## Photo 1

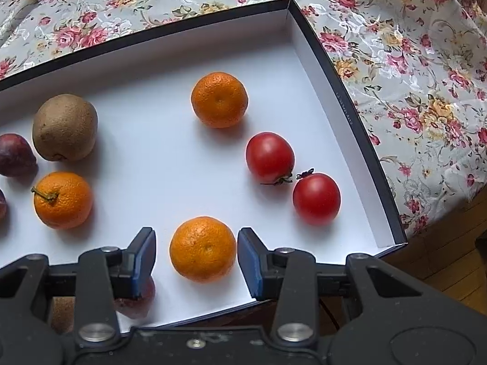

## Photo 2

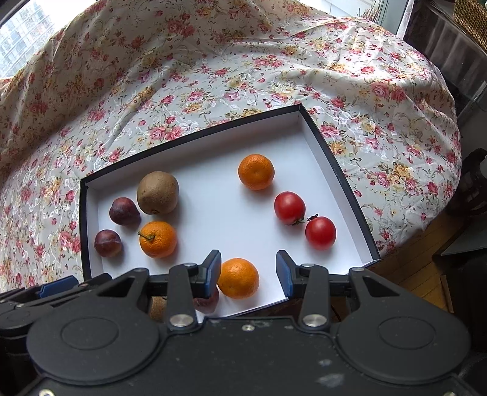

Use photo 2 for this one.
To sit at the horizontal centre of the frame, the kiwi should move right.
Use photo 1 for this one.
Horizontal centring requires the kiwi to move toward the right.
